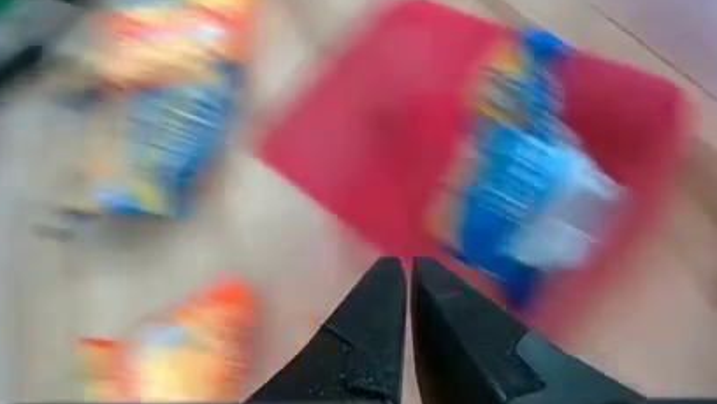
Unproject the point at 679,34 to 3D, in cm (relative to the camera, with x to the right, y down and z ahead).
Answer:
(15.2, -8.0, 26.7)

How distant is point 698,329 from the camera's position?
231mm

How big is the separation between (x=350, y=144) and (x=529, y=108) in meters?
0.157

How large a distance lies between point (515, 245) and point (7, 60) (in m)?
0.685

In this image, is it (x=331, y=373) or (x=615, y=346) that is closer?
(x=331, y=373)

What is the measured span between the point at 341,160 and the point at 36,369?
10.15 inches

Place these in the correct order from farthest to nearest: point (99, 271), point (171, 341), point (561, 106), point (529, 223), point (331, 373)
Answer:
point (99, 271) > point (171, 341) > point (561, 106) > point (529, 223) > point (331, 373)

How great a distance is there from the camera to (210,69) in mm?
439

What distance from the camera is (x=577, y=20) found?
1.120 feet

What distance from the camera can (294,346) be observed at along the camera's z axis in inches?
12.39

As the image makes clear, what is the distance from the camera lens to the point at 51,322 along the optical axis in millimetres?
413

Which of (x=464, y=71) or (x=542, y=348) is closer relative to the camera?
(x=542, y=348)

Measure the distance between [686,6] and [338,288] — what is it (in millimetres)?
218

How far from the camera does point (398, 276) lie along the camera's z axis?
3.75 inches

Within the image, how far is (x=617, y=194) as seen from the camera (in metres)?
0.201

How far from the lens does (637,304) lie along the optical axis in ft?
0.808

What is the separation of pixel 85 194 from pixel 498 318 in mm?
412

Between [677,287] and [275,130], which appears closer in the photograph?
[677,287]

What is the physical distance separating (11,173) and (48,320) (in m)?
0.210

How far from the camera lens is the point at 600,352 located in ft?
0.797

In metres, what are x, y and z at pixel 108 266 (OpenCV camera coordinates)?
(-0.182, 0.047, 0.417)

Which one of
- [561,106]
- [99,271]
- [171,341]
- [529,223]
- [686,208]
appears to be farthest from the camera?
[99,271]

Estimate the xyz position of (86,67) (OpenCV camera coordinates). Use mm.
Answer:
(-256, -127, 538)
